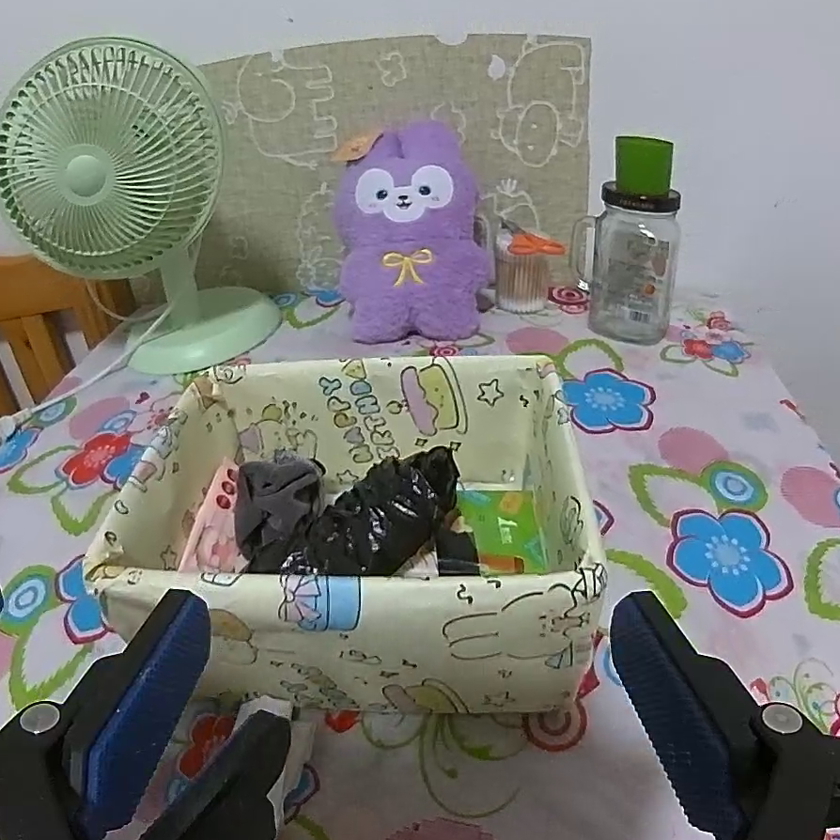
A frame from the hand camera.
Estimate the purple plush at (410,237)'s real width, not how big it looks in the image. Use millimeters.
125

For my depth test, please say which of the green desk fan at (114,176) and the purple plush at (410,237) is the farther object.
purple plush

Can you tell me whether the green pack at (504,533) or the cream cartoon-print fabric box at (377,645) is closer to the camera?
cream cartoon-print fabric box

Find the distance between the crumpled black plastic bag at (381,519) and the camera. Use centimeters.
22.6

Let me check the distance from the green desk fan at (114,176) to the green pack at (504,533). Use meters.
0.385

